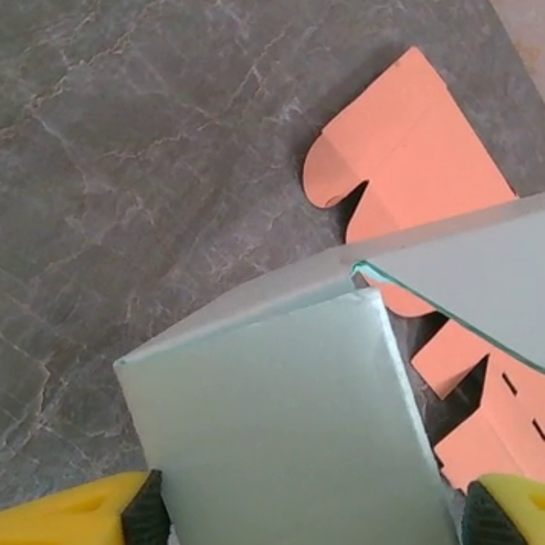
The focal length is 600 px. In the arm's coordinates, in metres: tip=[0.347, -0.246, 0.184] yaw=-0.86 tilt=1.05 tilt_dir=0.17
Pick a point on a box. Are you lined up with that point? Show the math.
Box: at (286, 475)
Spot straight below the gripper: (316, 499)
Offset right in the picture ≈ -0.009 m
Offset up in the picture ≈ 0.004 m
Picture right, in the arm's axes = (cos(yaw), sin(yaw)) = (cos(-0.86), sin(-0.86)) = (0.652, -0.758)
Picture up, in the arm's axes = (-sin(yaw), cos(yaw)) = (0.758, 0.652)
Move = offset right * picture right + offset up * picture up = -0.009 * (0.652, -0.758) + 0.004 * (0.758, 0.652) = (-0.003, 0.009) m
Goal = tip + move = (0.347, -0.246) + (-0.003, 0.009) = (0.344, -0.237) m
Distance to move = sqrt((-0.003)^2 + 0.009^2) = 0.009 m
Lined up (within 0.02 m)? 0.009 < 0.02, so yes
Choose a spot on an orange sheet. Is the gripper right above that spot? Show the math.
Orange sheet: at (416, 138)
Spot straight below the gripper: (316, 499)
Offset right in the picture ≈ 0.215 m
Offset up in the picture ≈ 0.240 m
Picture right, in the arm's axes = (cos(yaw), sin(yaw)) = (cos(-0.86), sin(-0.86)) = (0.652, -0.758)
Picture up, in the arm's axes = (-sin(yaw), cos(yaw)) = (0.758, 0.652)
Move = offset right * picture right + offset up * picture up = 0.215 * (0.652, -0.758) + 0.240 * (0.758, 0.652) = (0.322, -0.006) m
Goal = tip + move = (0.347, -0.246) + (0.322, -0.006) = (0.669, -0.252) m
Distance to move = sqrt(0.322^2 + (-0.006)^2) = 0.322 m
Lined up (within 0.02 m)? 0.322 >= 0.02, so no
